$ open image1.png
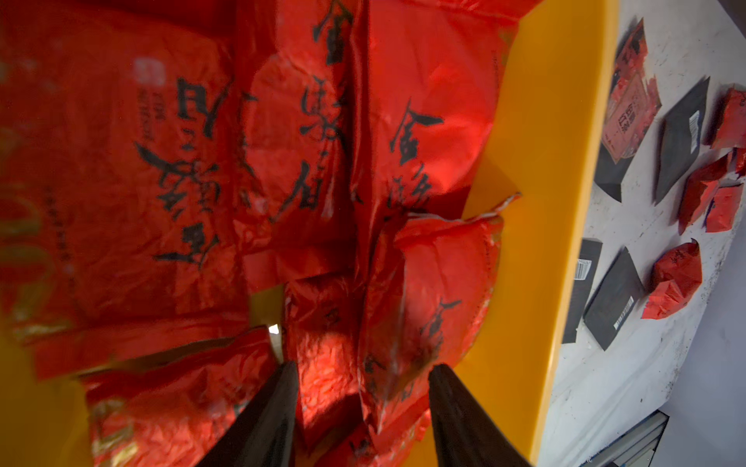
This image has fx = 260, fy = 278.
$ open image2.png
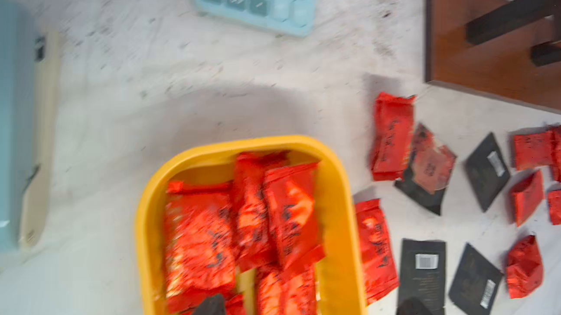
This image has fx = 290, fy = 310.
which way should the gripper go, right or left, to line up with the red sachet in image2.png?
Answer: right
